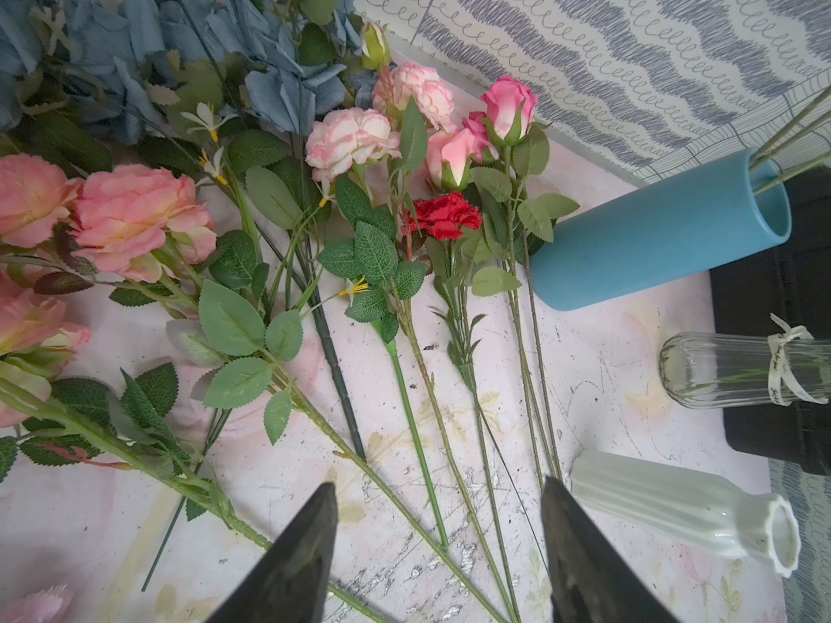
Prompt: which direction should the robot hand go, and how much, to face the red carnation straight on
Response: Right: 0.5 centimeters, then up: 1.6 centimeters.

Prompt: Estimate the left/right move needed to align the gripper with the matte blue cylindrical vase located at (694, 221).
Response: Right: 19.6 centimeters.

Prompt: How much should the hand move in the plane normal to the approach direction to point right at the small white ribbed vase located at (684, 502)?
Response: Right: 20.8 centimeters, then down: 18.8 centimeters.

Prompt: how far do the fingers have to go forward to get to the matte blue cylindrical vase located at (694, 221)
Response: 20.4 centimeters.

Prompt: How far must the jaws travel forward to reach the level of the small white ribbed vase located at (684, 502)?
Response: 13.0 centimeters.

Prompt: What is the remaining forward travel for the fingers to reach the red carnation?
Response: 24.4 centimeters.

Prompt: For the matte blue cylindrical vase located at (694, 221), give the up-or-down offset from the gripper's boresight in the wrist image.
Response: Up: 1.9 centimeters.

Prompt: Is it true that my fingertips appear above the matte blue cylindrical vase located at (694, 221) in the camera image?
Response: No.

